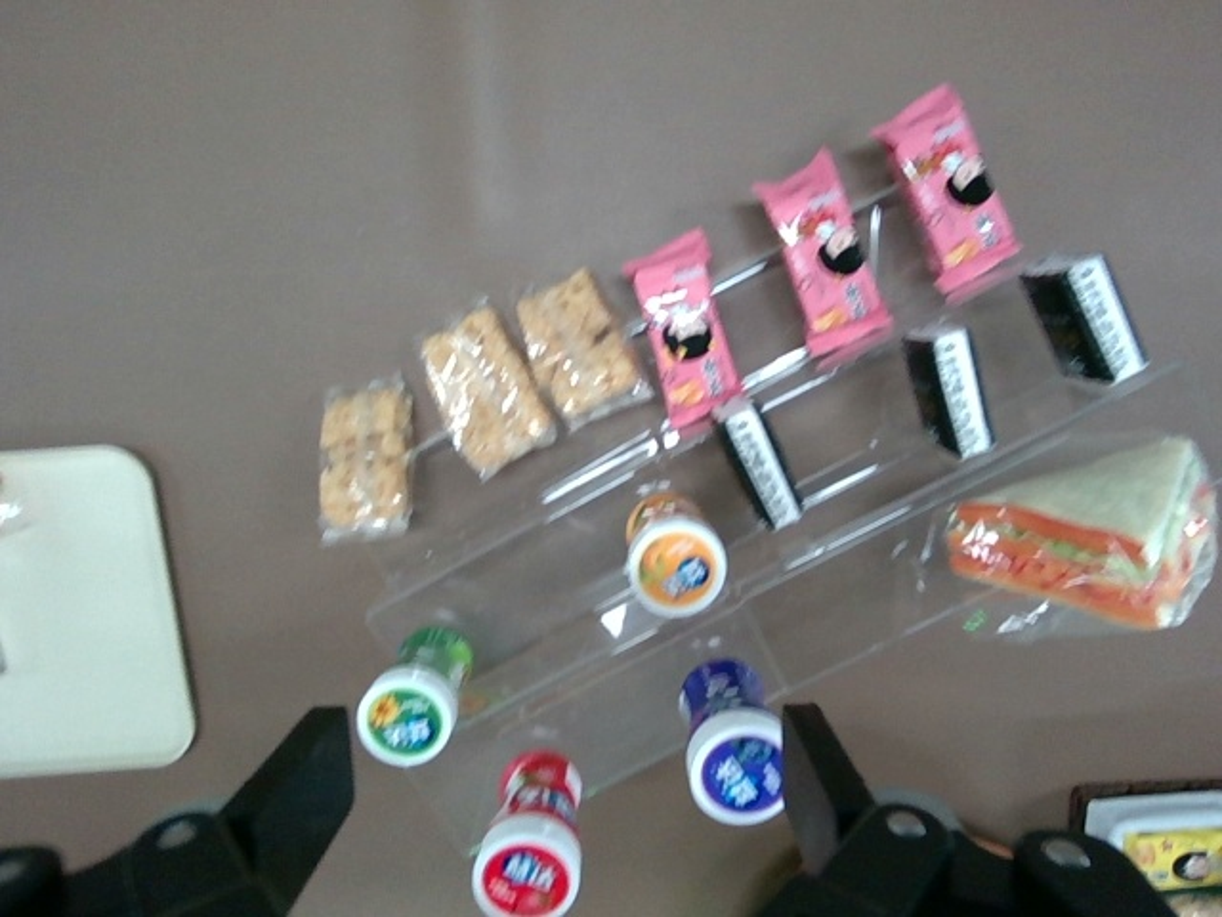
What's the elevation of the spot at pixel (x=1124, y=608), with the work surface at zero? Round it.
Relative to the work surface, the height of the spot at pixel (x=1124, y=608) is 23 cm.
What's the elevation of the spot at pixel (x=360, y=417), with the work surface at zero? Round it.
Measured up from the work surface, the spot at pixel (x=360, y=417) is at 3 cm.
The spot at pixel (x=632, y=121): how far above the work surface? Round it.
Measured up from the work surface, the spot at pixel (x=632, y=121) is at 0 cm.
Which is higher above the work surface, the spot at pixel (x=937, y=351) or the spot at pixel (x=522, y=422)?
The one that's higher is the spot at pixel (x=937, y=351).
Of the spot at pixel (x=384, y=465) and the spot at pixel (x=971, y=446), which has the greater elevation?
The one that's higher is the spot at pixel (x=971, y=446).
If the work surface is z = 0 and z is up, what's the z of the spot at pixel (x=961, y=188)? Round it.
Relative to the work surface, the height of the spot at pixel (x=961, y=188) is 6 cm.
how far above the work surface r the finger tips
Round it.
The fingertips are 42 cm off the work surface.
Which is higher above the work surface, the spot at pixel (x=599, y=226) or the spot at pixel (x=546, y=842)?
The one that's higher is the spot at pixel (x=546, y=842).
